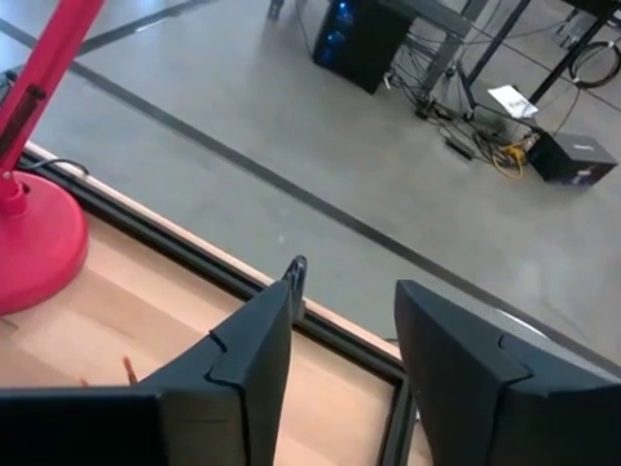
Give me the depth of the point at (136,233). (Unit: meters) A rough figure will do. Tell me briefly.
Close to 0.4 m.

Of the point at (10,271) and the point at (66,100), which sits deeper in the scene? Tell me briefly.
That's the point at (66,100).

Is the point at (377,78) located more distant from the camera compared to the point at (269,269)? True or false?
True

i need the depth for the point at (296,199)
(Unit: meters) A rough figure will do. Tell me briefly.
Estimated at 1.8 m.

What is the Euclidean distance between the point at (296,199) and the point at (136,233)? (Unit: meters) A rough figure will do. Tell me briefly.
Approximately 1.4 m.

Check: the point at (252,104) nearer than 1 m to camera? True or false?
False

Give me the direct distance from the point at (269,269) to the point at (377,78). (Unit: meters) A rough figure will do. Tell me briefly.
Somewhere around 1.6 m.

